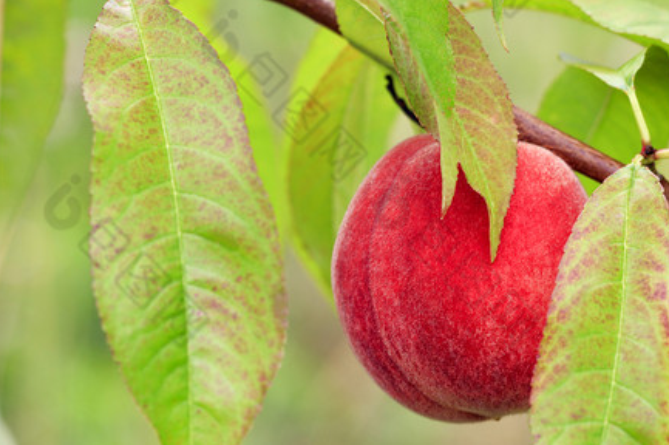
> What would you say the width of the ripe red peach at (450, 281) is? A rough figure will do.
62 mm
> What depth would a depth sensor at the camera report for the ripe red peach at (450, 281)? A rough figure will do.
333 mm
